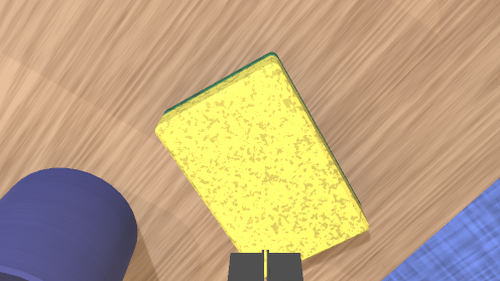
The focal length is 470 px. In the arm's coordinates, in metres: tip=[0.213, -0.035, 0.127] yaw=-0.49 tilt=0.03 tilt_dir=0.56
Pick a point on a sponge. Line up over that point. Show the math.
Sponge: pixel (262, 163)
Going straight down, the gripper lands at: (262, 179)
Error right in the picture: about 0.000 m
Error up in the picture: about 0.008 m
Picture right, in the arm's axes = (cos(yaw), sin(yaw)) = (cos(-0.49), sin(-0.49)) = (0.882, -0.471)
Picture up, in the arm's axes = (-sin(yaw), cos(yaw)) = (0.471, 0.882)
Move = error right * picture right + error up * picture up = 0.000 * (0.882, -0.471) + 0.008 * (0.471, 0.882) = (0.004, 0.007) m
Goal = tip + move = (0.213, -0.035) + (0.004, 0.007) = (0.217, -0.028) m
Distance to move = sqrt(0.004^2 + 0.007^2) = 0.008 m
Already lined up (within 0.02 m)? 0.008 < 0.02, so yes
